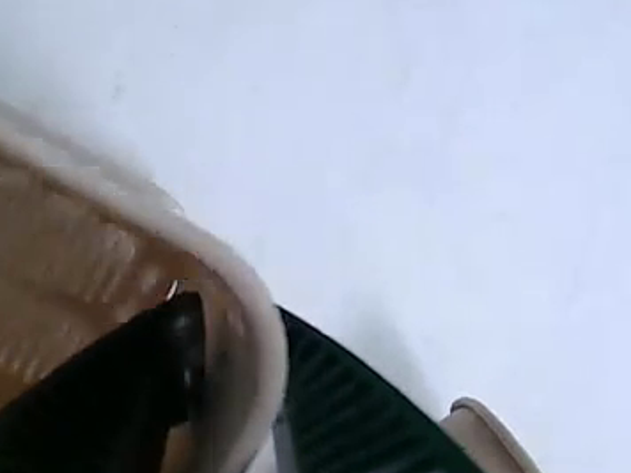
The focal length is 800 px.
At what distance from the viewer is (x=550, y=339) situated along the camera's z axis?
309 millimetres

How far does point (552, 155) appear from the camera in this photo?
32.1 centimetres

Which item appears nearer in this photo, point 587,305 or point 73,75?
point 73,75

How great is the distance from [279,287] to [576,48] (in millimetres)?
156

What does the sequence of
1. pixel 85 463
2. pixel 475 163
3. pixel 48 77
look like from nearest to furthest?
pixel 85 463
pixel 48 77
pixel 475 163

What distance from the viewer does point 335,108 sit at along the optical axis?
29.8cm

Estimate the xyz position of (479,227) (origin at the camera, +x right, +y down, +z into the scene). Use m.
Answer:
(0.060, -0.003, 0.307)

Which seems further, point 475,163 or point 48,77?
point 475,163

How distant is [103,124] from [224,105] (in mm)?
44

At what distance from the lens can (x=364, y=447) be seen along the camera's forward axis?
0.100 metres

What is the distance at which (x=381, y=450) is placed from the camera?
100mm

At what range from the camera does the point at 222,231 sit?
0.909 feet

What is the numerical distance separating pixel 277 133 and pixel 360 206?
0.132 feet

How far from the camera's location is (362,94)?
11.87 inches

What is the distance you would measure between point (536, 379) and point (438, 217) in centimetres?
6.8

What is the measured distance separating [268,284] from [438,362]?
6.7 cm

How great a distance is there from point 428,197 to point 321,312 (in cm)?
6.0

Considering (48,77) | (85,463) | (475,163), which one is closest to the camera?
(85,463)

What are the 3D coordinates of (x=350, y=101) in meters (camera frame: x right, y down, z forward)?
(0.013, -0.050, 0.300)

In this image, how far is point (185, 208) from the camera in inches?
10.80

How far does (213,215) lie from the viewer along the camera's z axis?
0.909 feet

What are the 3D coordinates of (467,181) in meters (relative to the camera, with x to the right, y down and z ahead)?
(0.056, -0.021, 0.309)

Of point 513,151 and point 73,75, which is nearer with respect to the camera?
point 73,75
